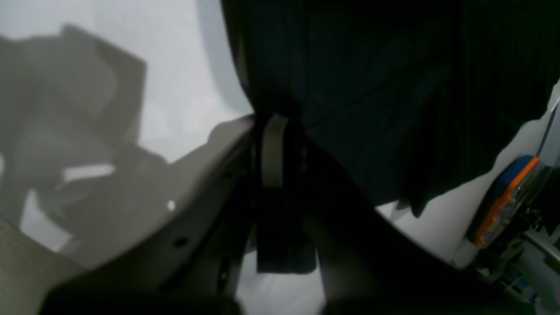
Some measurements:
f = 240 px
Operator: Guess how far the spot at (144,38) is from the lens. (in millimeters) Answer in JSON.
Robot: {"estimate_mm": 86}
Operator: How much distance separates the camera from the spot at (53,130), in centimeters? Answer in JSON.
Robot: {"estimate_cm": 8.5}
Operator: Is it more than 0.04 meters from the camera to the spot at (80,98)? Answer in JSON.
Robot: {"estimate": true}
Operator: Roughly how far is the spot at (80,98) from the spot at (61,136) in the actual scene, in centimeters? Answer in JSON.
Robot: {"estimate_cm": 1.6}
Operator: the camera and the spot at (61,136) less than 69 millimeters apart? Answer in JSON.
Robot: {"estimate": false}
